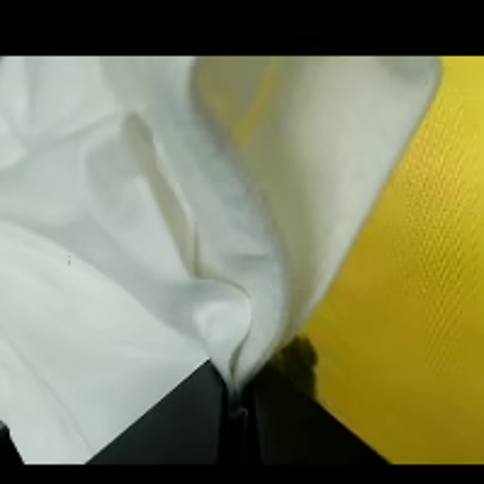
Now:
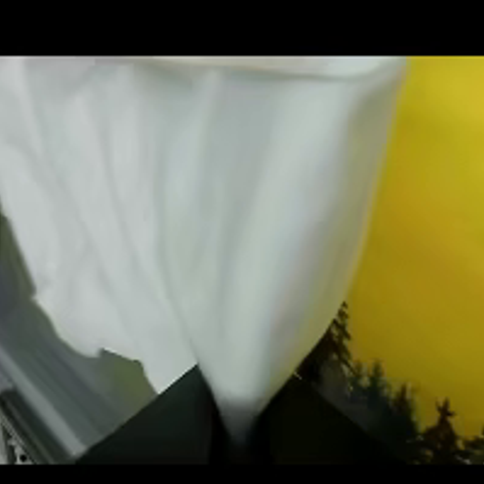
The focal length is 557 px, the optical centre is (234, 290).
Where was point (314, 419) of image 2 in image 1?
on the gripper
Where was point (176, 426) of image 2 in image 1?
on the gripper
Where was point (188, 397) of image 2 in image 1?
on the gripper
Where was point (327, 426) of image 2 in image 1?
on the gripper
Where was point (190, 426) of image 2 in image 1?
on the gripper
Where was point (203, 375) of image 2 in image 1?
on the gripper
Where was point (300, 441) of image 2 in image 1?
on the gripper
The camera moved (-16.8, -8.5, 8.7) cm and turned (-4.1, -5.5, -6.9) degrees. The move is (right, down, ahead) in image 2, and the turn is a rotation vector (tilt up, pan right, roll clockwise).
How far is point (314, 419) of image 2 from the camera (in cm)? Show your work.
Same point in image 1: it moves with the camera, so can't triangulate
Depth by eye ≈ 11.7 cm
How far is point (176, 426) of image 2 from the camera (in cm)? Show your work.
Same point in image 1: it moves with the camera, so can't triangulate
Depth by eye ≈ 11.3 cm
